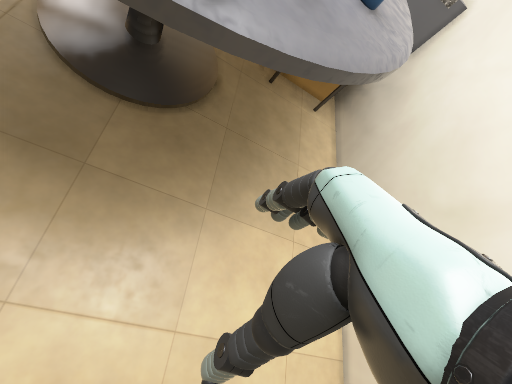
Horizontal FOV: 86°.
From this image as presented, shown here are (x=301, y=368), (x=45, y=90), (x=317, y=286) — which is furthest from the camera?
(x=301, y=368)

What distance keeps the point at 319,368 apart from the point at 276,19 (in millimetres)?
1205

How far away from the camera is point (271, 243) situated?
1214mm

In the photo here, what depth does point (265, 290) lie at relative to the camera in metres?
1.106

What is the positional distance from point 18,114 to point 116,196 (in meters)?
0.394

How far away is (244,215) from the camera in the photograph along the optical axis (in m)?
1.196

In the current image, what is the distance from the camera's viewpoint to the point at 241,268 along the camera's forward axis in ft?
3.570

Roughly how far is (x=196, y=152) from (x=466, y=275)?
118.3 centimetres

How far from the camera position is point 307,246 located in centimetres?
132.0

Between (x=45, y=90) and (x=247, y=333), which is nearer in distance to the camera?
(x=247, y=333)

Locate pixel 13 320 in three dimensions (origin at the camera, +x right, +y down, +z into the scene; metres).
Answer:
(-0.614, 0.325, 0.693)

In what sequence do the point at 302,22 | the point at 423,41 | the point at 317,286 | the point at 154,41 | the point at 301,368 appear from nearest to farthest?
the point at 317,286
the point at 302,22
the point at 301,368
the point at 154,41
the point at 423,41

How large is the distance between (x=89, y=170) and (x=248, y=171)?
65.1cm

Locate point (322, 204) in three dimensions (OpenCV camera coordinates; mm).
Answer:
(29, 5, 120)

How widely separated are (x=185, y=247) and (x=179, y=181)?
266 mm

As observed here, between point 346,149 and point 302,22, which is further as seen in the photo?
point 346,149

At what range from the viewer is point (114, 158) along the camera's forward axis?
991 millimetres

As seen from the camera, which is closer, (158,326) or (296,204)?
(296,204)

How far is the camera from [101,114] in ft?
3.381

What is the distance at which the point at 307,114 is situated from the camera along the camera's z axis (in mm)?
1768

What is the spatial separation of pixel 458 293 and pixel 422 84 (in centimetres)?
162.1

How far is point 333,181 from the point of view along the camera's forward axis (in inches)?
4.84

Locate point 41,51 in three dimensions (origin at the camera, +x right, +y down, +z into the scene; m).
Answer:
(-0.786, -0.515, 1.003)
